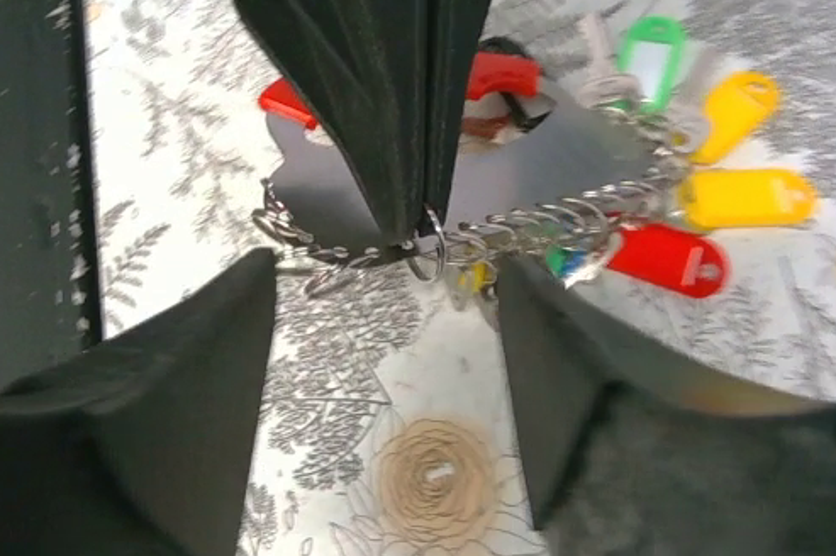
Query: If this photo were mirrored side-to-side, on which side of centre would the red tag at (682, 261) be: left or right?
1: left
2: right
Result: 1: left
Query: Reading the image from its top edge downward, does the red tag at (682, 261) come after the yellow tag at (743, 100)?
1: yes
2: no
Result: 1: yes
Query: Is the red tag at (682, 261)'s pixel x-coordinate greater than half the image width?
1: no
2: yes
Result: 2: yes
